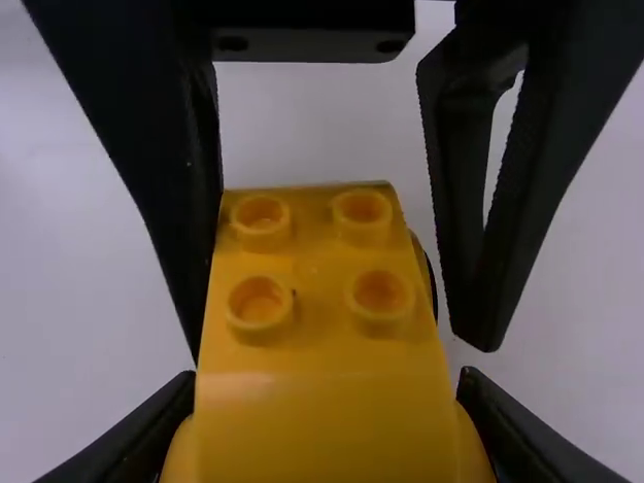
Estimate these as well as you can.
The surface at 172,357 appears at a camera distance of 11.5 centimetres.
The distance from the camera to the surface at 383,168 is 17.1 centimetres.
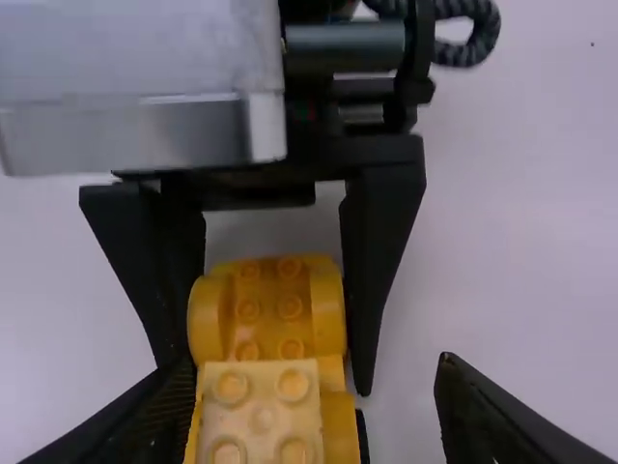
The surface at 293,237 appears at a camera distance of 18.6 centimetres.
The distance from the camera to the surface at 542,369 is 14.6 centimetres.
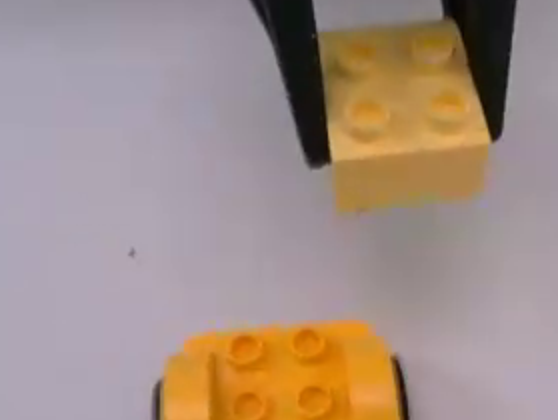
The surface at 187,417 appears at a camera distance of 18.2 centimetres.
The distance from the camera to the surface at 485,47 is 15.8 centimetres.
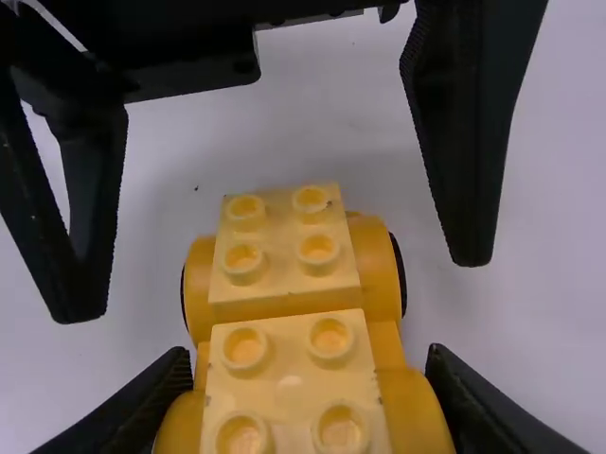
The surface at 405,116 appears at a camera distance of 18.9 centimetres.
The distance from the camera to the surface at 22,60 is 8.6 centimetres.
